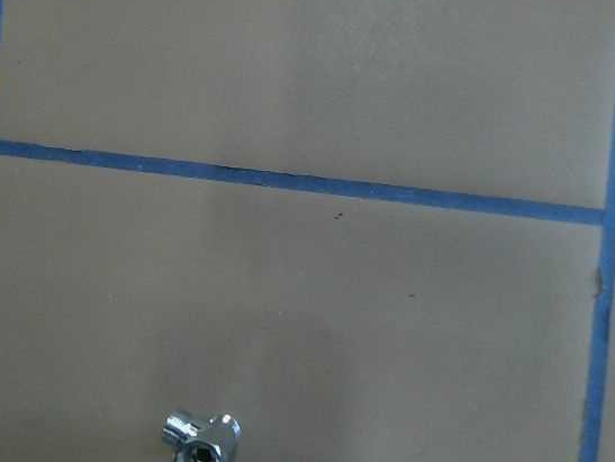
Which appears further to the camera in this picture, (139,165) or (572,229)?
(139,165)

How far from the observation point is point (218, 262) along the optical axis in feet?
1.068

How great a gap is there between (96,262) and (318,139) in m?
0.162

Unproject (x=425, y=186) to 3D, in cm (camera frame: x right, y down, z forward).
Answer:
(7.2, -2.8, 32.1)

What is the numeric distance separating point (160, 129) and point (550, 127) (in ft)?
0.795

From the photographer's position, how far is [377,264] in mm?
319

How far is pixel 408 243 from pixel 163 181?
0.159 m

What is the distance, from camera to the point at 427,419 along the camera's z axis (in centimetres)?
31.0

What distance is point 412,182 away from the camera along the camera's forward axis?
321mm

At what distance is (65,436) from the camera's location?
1.062 ft

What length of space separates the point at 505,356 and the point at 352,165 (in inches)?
5.78

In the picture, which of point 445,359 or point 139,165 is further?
point 139,165

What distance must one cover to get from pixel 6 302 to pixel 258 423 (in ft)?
0.592

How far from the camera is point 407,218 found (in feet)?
1.049

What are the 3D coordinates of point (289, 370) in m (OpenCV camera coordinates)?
(-0.011, 0.086, 0.318)

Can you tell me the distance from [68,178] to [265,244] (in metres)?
0.137

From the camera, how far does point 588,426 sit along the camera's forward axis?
30.4cm

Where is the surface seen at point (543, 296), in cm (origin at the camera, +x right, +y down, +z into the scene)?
(14.0, 3.9, 31.1)

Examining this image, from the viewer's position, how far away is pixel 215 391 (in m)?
0.319

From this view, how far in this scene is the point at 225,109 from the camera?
333 millimetres
